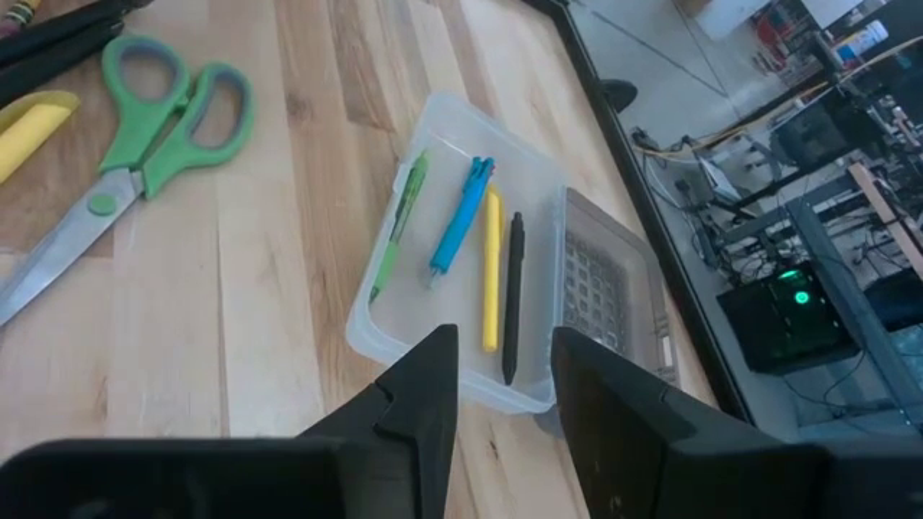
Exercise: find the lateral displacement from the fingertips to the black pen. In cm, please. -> 3.1 to the right
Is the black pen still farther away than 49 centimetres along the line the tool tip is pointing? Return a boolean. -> false
